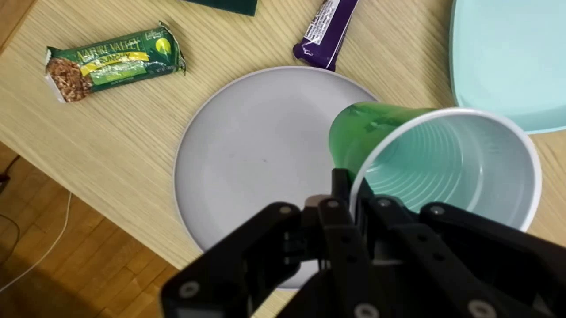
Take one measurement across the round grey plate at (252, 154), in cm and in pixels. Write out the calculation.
True span ≈ 23.9 cm
Edges: (174, 186), (372, 94)
Span in the image = sqrt((372 - 174)^2 + (186 - 94)^2) = 218 px
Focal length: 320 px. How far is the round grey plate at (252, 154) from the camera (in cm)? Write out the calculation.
Depth = focal length * true span / span in the image = 320 * 23.9 / 218 = 35.1 cm
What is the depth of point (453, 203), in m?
0.183
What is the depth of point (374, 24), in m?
0.325
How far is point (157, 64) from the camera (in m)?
0.313
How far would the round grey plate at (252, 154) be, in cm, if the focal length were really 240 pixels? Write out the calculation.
Depth = focal length * true span / span in the image = 240 * 23.9 / 218 = 26.3 cm
